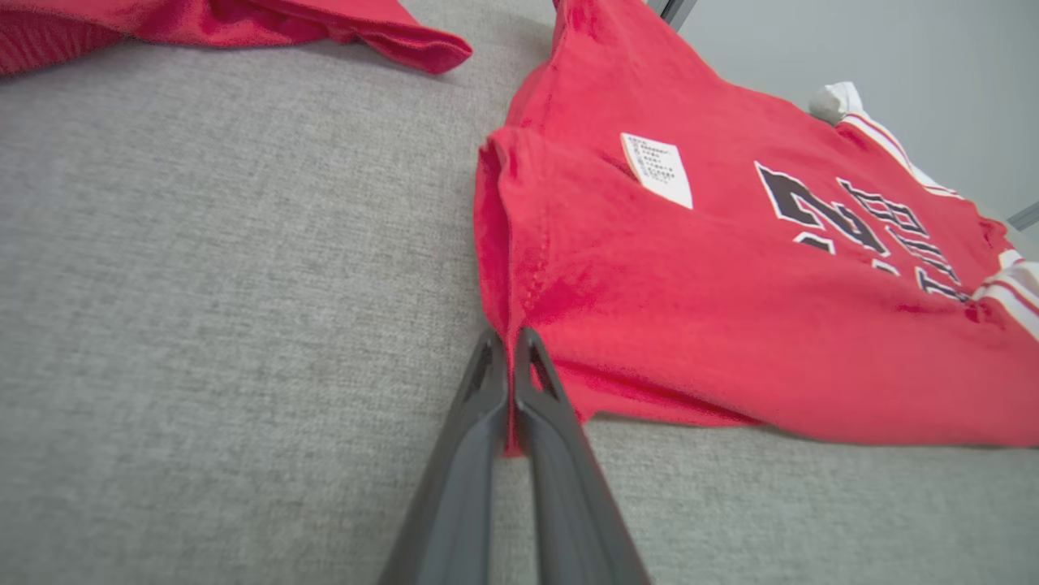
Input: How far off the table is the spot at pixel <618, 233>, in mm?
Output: 18
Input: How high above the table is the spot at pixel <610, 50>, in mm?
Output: 18
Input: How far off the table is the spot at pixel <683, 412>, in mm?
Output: 0
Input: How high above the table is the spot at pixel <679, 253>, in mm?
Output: 16
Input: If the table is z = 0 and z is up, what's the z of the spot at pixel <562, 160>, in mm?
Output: 27
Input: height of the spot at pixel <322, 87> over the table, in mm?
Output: 0
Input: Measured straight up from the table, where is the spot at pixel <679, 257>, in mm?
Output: 15
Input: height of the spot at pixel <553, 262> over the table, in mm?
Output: 19
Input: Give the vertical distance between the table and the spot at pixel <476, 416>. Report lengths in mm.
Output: 27
